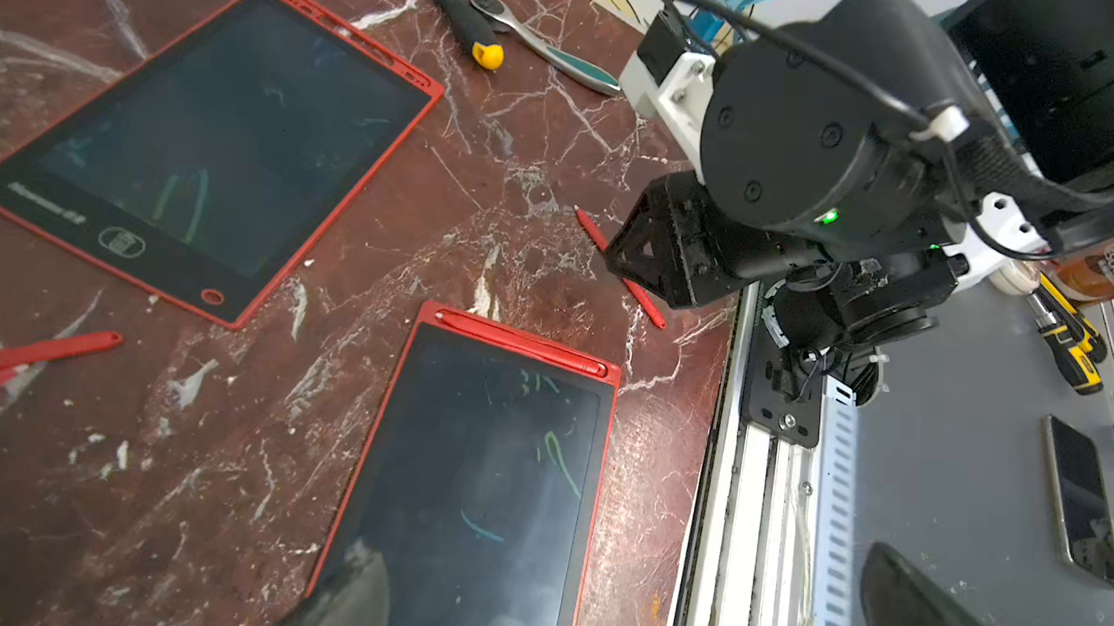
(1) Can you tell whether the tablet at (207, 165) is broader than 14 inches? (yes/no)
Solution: no
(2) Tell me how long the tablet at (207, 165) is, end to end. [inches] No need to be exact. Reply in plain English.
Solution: At its longest, the tablet at (207, 165) measures roughly 9 inches.
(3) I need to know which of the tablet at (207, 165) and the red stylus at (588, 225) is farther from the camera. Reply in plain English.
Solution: Between the tablet at (207, 165) and the red stylus at (588, 225), the one lying at greater depth is the red stylus.
